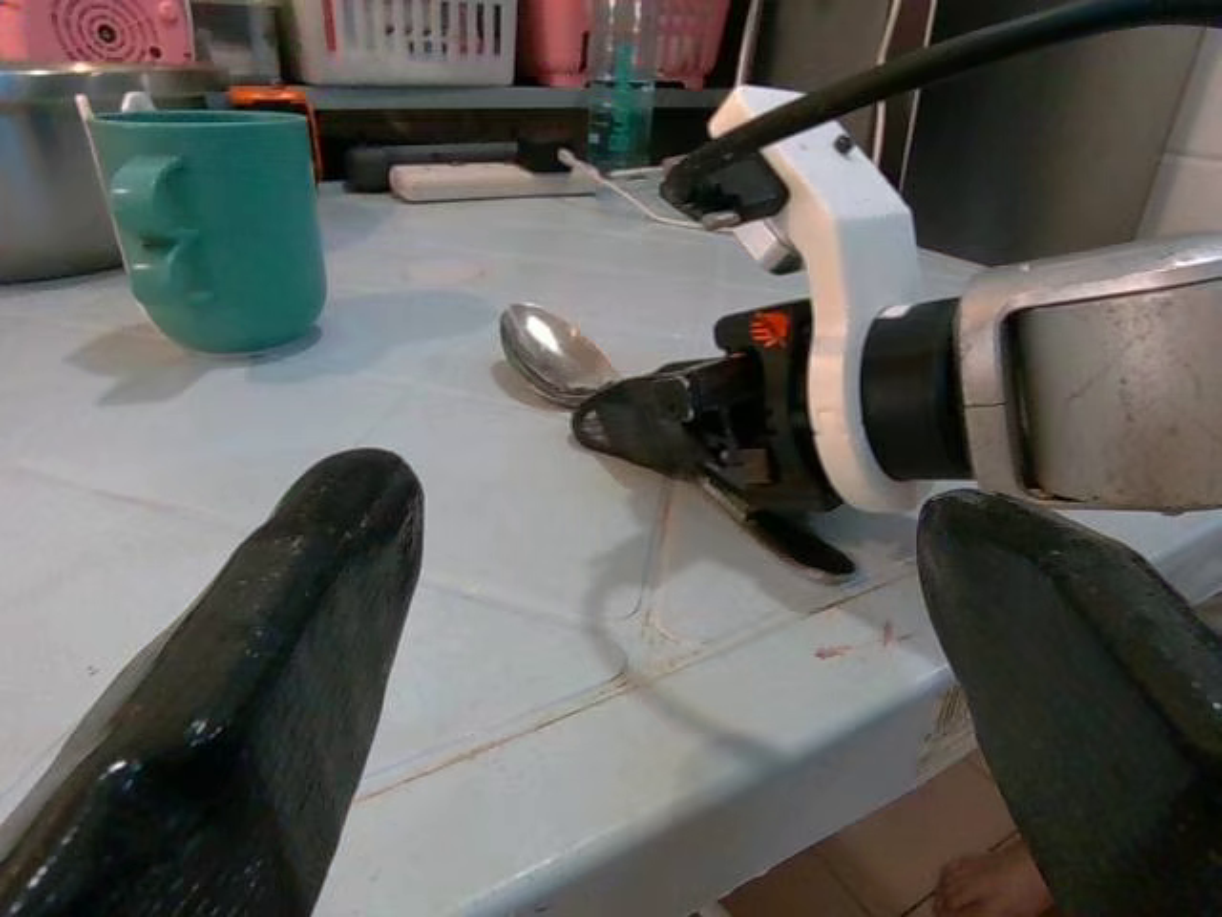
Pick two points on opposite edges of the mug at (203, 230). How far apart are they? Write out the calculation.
Physical size ≈ 7.4 cm
Opposite edges: (118, 240), (315, 218)
Size in pixels = sqrt((315 - 118)^2 + (240 - 218)^2) = 198 px
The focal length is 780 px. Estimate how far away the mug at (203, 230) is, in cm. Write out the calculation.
Depth = focal length * physical size / size in pixels = 780 * 7.4 / 198 = 29.2 cm
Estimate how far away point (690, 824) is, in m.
0.15
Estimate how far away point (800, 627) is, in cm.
19.7
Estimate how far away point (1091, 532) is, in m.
0.08
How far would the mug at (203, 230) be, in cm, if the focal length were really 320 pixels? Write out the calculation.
Depth = focal length * physical size / size in pixels = 320 * 7.4 / 198 = 12.0 cm
